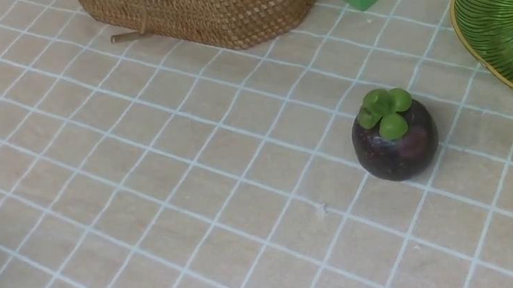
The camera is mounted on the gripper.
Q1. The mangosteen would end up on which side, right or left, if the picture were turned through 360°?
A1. Right.

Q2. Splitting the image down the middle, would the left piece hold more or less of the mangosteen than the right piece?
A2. Less.

